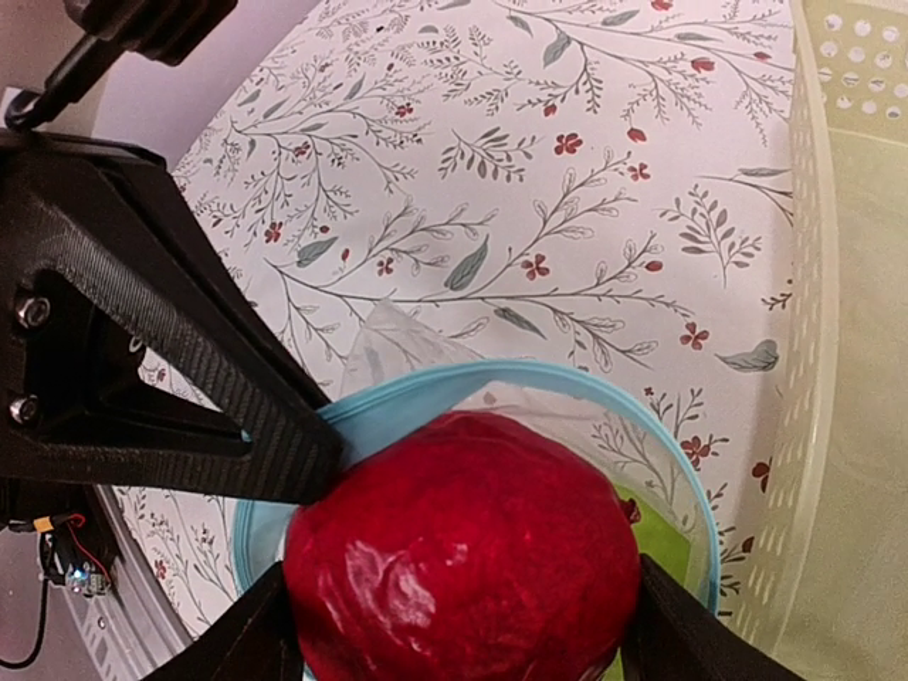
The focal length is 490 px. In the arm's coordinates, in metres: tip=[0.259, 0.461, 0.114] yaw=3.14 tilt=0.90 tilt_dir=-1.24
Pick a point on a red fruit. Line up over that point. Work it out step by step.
Red fruit: pixel (471, 554)
Going straight down, the gripper lands at: (462, 585)
Error right in the picture ≈ 0.014 m
Error up in the picture ≈ 0.009 m
Picture right, in the arm's axes = (cos(yaw), sin(yaw)) = (cos(3.14), sin(3.14)) = (-1.000, 0.002)
Picture up, in the arm's axes = (-sin(yaw), cos(yaw)) = (-0.002, -1.000)
Move = error right × picture right + error up × picture up = 0.014 × (-1.000, 0.002) + 0.009 × (-0.002, -1.000) = (-0.014, -0.009) m
Goal = tip + move = (0.259, 0.461) + (-0.014, -0.009) = (0.245, 0.452) m
Distance to move = √((-0.014)² + (-0.009)²) = 0.017 m
Lined up to begin with (within 0.02 m)? 0.017 < 0.02, so yes
